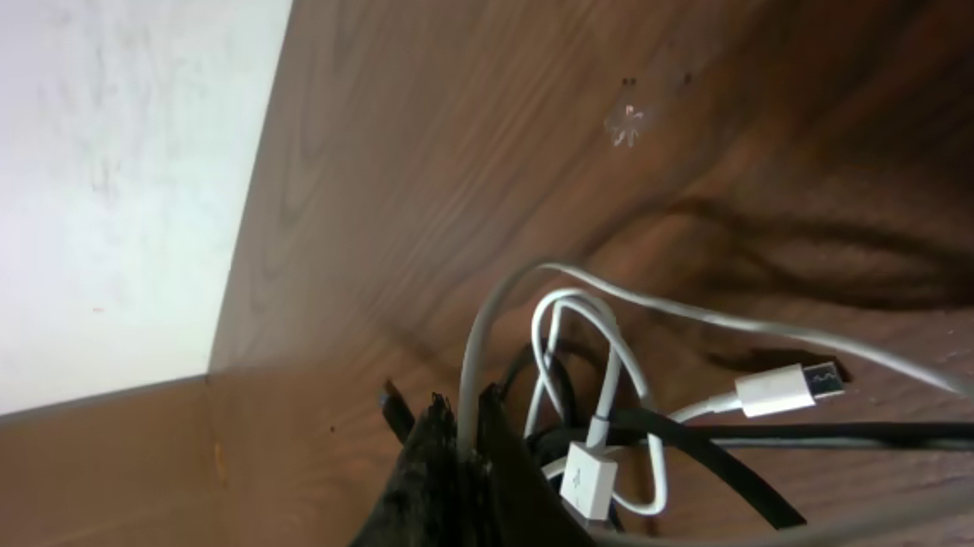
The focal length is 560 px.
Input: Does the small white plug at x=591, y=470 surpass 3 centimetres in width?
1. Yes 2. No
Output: 2.
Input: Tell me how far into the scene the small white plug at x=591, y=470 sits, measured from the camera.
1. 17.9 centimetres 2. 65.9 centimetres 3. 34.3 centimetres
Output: 1.
